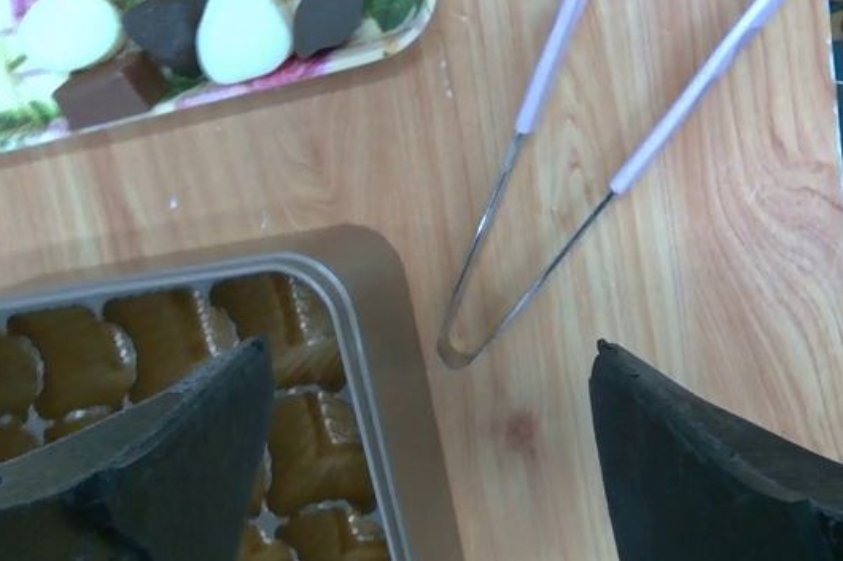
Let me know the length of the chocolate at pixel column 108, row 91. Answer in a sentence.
The actual length of the chocolate at pixel column 108, row 91 is close to 1.5 in.
